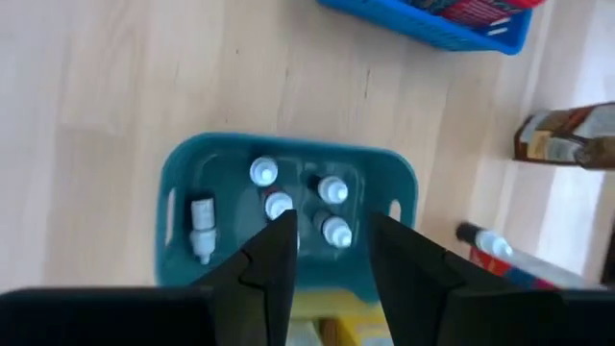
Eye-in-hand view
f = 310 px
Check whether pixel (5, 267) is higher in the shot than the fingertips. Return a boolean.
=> False.
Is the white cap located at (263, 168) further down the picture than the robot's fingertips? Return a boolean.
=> False.
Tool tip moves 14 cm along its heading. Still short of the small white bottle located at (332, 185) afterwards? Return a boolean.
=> false
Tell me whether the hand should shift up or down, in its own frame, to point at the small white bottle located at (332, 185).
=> Shift down.
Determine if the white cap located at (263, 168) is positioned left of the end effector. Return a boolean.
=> true
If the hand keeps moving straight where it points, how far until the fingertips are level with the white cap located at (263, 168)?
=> Something like 0.086 m.
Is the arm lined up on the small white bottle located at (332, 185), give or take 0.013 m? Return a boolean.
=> false
